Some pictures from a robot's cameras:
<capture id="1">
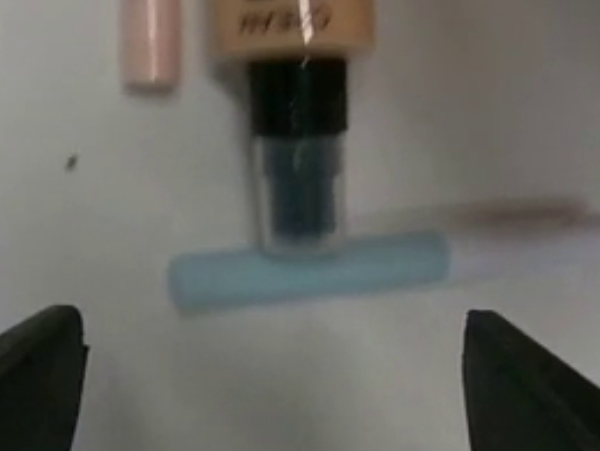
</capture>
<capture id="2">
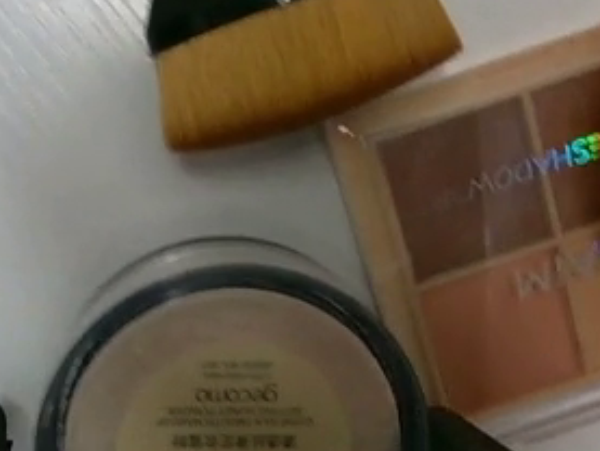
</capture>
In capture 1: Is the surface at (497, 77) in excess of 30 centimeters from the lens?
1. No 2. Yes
1
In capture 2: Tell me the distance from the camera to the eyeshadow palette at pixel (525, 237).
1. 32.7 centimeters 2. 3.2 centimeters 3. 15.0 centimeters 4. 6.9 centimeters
3
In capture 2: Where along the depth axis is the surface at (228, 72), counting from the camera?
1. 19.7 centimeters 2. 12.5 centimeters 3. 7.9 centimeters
2
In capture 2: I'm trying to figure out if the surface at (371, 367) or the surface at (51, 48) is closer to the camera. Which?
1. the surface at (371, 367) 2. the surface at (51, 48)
1
